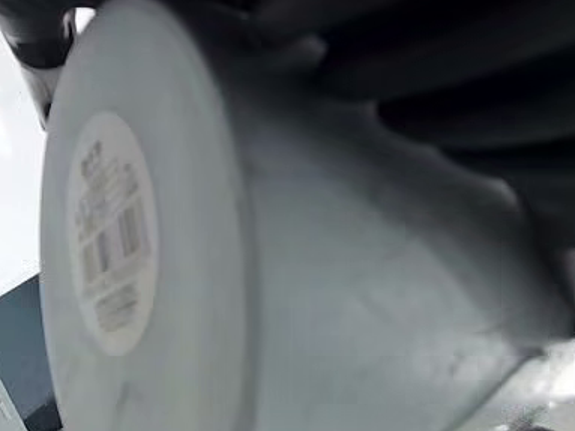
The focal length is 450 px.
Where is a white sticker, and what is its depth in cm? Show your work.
Location: (111, 206)
Endpoints: (106, 111), (119, 354)
Apparent span = √((119 − 106)² + (354 − 111)²) = 243 px
Real span ≈ 4.1 cm
Depth = focal length × real span ÷ apparent span = 450 × 4.1 ÷ 243 = 7.6 cm
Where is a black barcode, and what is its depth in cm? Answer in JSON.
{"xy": [117, 241], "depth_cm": 7.7}
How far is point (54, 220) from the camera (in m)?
0.098
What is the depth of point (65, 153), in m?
0.091
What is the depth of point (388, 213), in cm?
6.2
